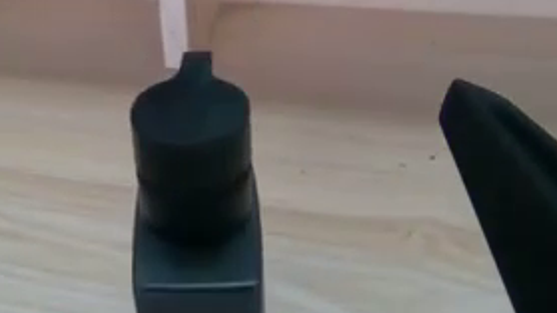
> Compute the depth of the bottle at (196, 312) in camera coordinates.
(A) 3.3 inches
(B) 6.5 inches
B
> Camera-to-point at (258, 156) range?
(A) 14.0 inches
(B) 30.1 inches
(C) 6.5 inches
A
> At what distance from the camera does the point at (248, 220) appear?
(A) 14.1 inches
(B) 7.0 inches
B
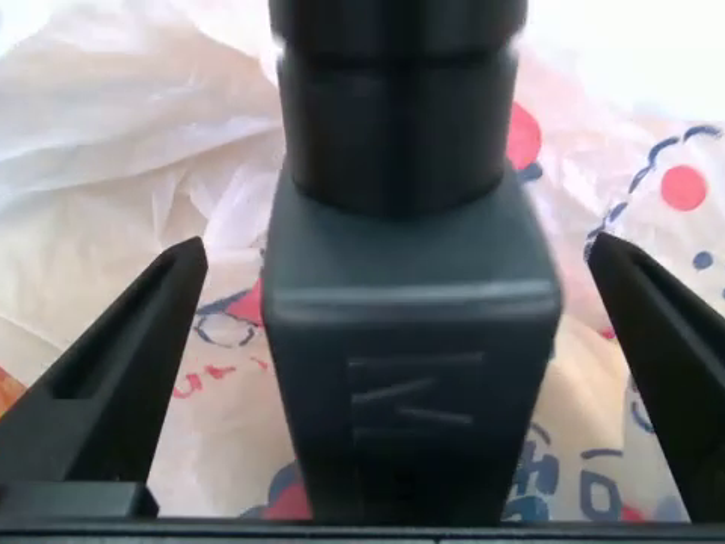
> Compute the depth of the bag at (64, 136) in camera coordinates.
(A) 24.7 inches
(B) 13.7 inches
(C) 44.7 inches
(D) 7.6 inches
D
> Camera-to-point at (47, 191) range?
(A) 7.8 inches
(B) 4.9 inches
A
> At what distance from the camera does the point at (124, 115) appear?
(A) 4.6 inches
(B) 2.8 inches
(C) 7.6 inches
C
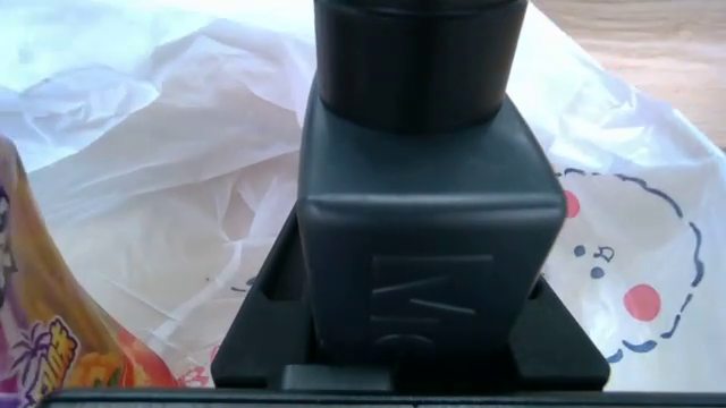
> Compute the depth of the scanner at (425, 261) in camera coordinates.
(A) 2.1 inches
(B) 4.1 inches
A
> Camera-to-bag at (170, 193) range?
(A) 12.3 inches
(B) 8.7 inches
B
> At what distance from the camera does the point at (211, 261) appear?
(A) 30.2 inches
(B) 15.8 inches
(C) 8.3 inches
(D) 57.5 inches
C
